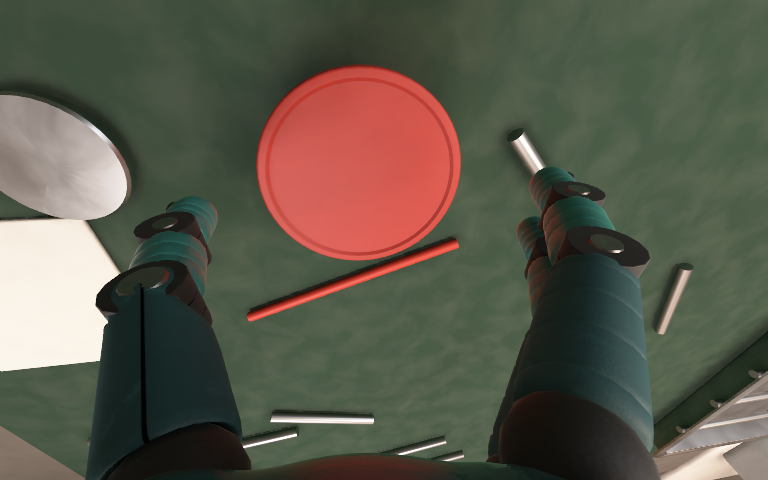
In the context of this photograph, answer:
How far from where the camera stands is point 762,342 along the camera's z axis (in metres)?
0.593

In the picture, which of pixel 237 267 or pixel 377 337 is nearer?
pixel 237 267

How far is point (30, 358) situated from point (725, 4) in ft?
2.522

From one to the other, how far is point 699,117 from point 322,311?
0.454m

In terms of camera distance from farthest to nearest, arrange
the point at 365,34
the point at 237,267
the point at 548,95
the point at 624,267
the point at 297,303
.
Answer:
the point at 297,303, the point at 237,267, the point at 548,95, the point at 365,34, the point at 624,267

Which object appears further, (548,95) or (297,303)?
(297,303)

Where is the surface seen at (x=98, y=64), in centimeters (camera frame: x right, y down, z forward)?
(-19.7, -12.1, 20.2)

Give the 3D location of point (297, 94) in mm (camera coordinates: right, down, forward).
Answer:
(-44, -74, 148)

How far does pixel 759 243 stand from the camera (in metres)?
0.422

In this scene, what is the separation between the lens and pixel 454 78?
0.239 metres

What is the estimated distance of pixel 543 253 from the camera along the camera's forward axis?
10.8cm

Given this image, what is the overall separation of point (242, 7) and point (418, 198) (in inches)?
6.84

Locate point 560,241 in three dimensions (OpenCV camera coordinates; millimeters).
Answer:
(49, 0, 81)

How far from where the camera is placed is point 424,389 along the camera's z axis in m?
0.524

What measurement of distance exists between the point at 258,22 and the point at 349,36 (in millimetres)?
62

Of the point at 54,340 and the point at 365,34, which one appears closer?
the point at 365,34

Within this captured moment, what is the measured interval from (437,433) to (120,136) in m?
0.731

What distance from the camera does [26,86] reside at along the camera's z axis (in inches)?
7.99

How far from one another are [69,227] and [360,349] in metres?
0.344

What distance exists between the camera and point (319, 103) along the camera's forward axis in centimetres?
15.3

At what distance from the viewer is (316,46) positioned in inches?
8.41

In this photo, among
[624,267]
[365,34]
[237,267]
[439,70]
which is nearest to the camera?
[624,267]

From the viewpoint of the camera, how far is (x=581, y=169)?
30.7cm
